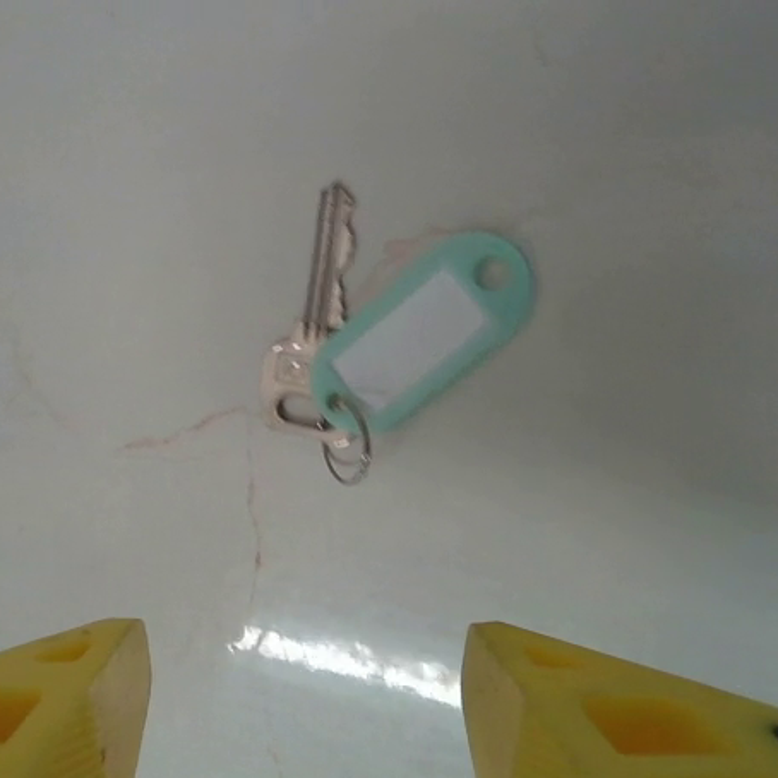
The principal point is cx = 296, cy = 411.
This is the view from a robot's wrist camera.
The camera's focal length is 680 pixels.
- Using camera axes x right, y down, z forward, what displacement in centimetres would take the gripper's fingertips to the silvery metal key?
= [-0.3, -3.4, 5.4]
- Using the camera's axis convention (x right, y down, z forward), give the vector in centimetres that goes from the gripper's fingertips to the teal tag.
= [3.0, -5.4, 3.5]
